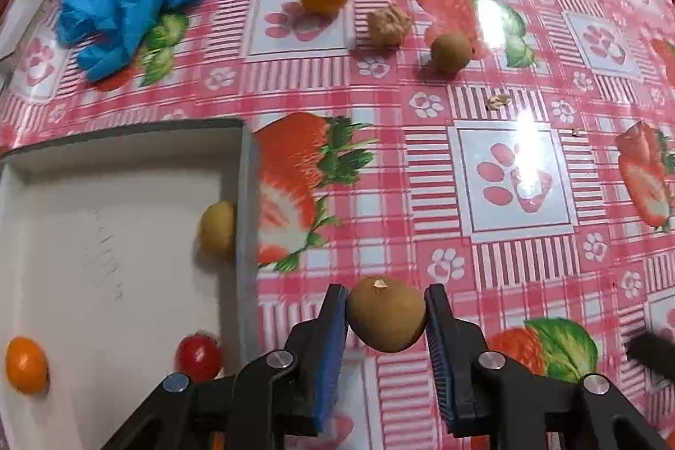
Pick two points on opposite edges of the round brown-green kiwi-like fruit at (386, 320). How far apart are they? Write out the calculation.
True span ≈ 2.6 cm
Opposite edges: (386, 275), (386, 353)
Apparent span = 353 − 275 = 78 px
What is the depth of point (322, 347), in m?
0.085
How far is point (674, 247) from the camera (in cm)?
19.1
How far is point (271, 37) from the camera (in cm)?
20.2
